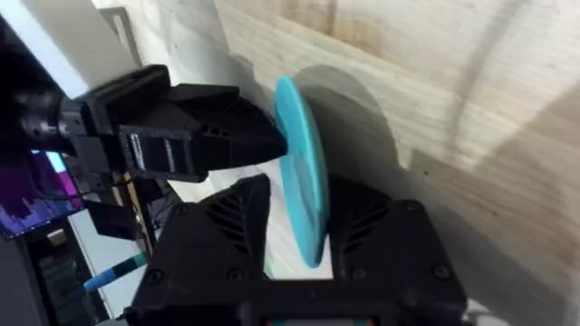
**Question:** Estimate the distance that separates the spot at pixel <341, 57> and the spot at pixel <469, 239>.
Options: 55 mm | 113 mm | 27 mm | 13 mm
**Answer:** 113 mm

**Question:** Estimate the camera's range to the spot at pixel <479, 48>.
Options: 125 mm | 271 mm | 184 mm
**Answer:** 125 mm

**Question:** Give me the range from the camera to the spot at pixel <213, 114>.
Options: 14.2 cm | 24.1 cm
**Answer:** 24.1 cm

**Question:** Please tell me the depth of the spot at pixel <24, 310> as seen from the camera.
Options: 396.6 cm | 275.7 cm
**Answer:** 275.7 cm

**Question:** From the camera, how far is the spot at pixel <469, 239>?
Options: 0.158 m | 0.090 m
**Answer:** 0.158 m

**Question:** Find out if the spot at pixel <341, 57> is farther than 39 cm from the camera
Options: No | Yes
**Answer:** No

